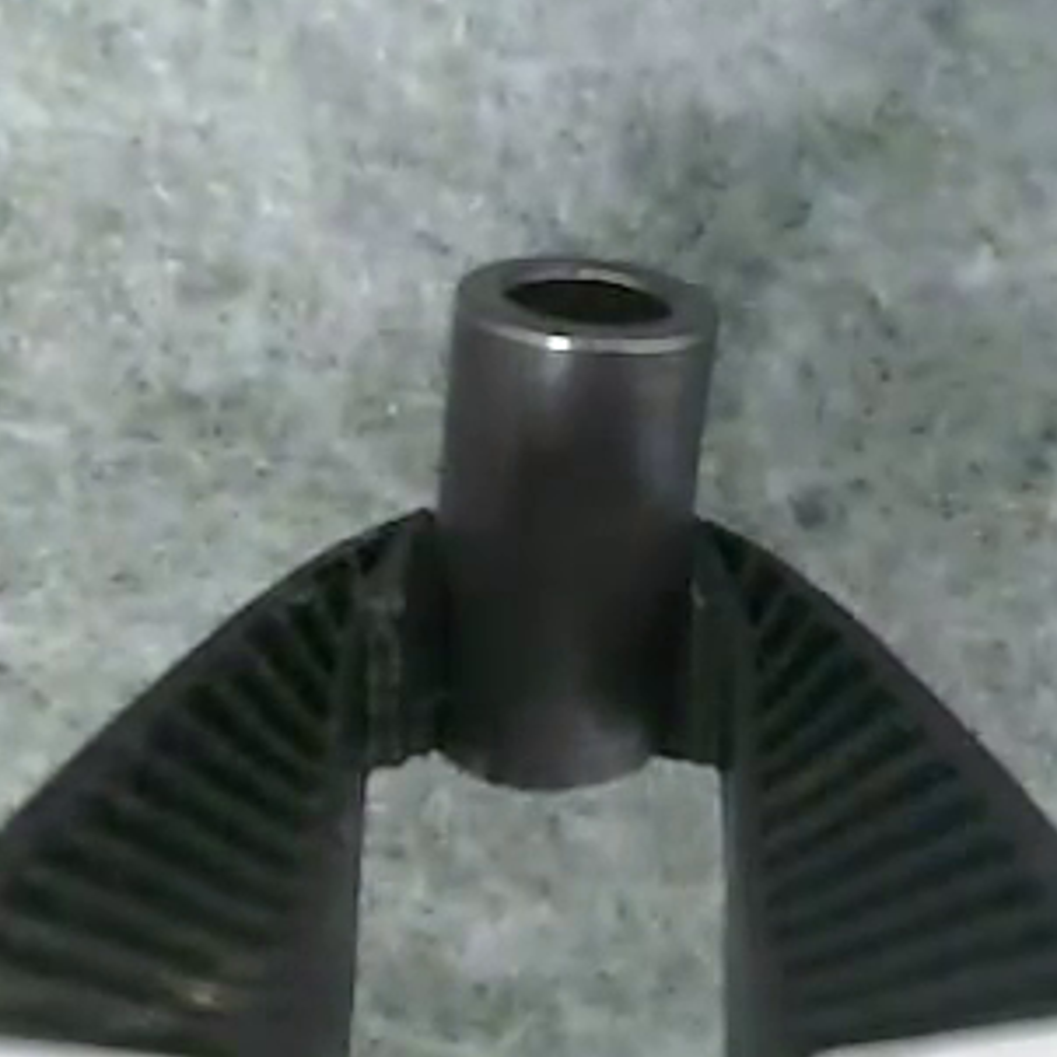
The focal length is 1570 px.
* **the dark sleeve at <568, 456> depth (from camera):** 11.1 centimeters.
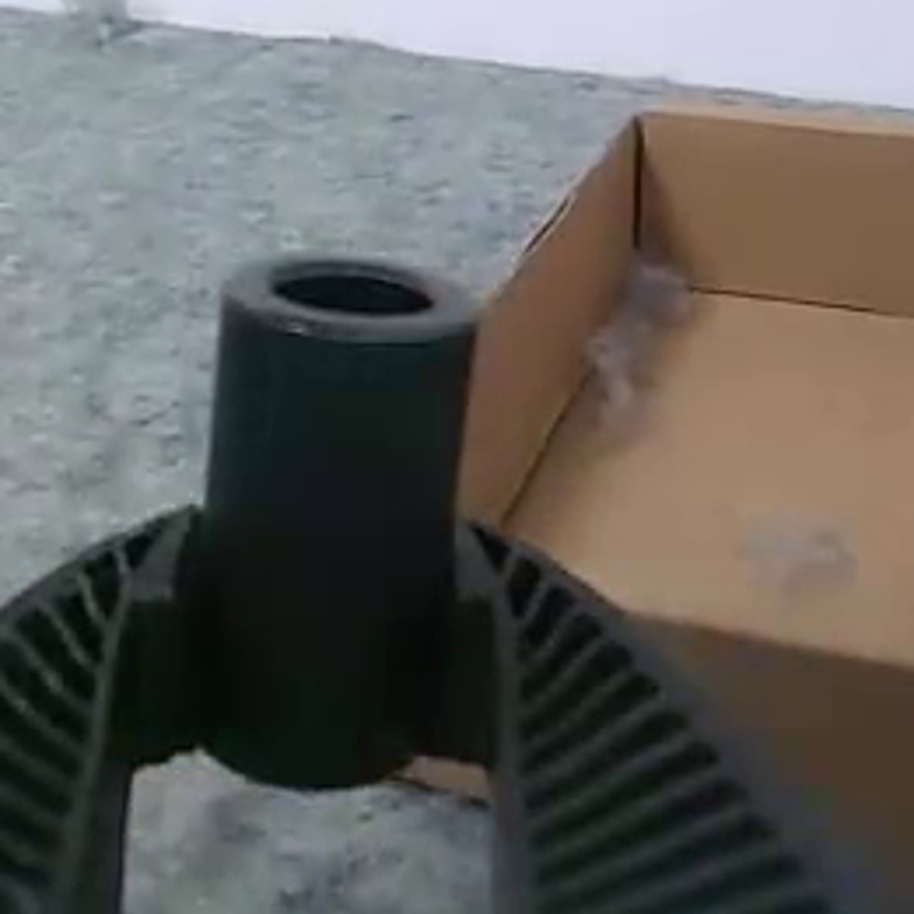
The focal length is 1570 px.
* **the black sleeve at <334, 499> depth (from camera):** 11.0 centimeters.
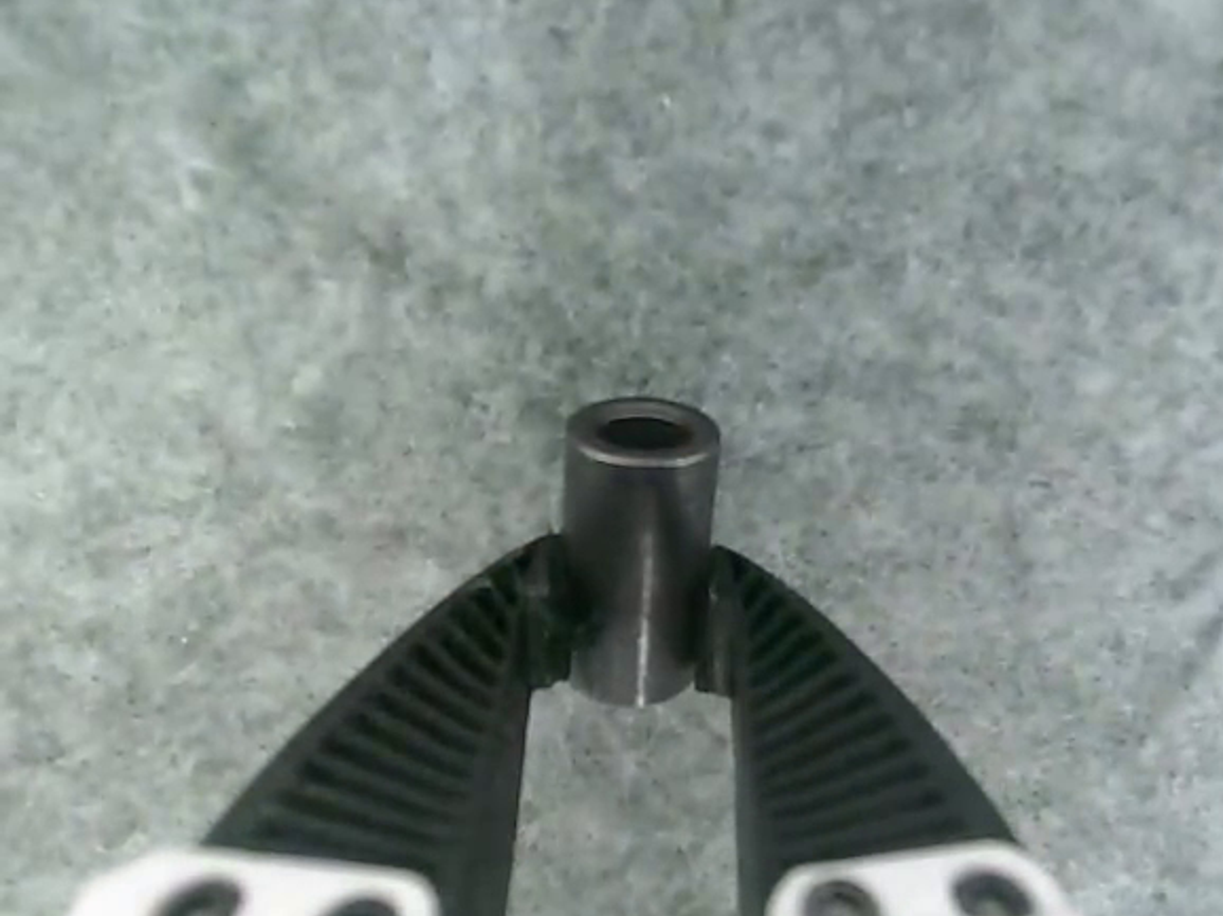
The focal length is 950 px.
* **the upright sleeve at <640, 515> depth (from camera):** 11.1 centimeters.
